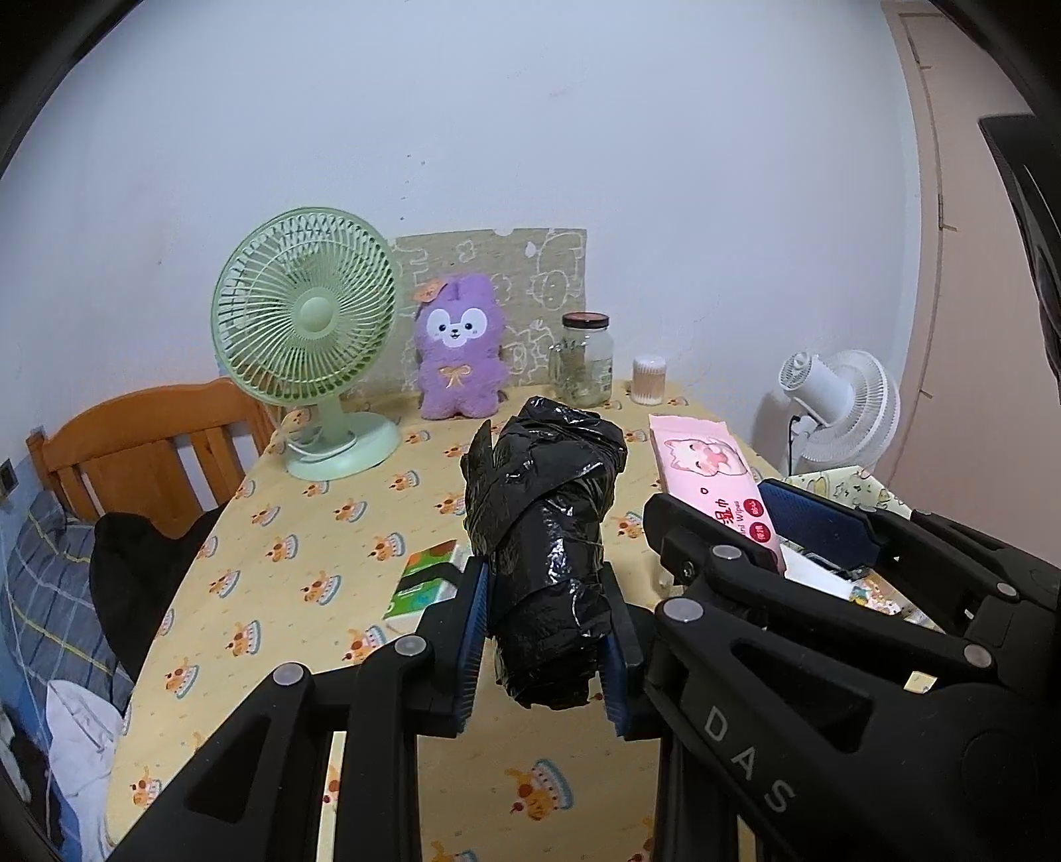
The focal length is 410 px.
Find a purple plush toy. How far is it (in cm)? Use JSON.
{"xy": [458, 321], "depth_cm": 58.1}
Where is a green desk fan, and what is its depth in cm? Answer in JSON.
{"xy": [304, 298], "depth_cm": 33.7}
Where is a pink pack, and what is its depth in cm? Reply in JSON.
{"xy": [705, 471], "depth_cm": 15.1}
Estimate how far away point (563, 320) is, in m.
0.596
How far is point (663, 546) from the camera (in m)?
0.114
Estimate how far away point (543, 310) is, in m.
0.677
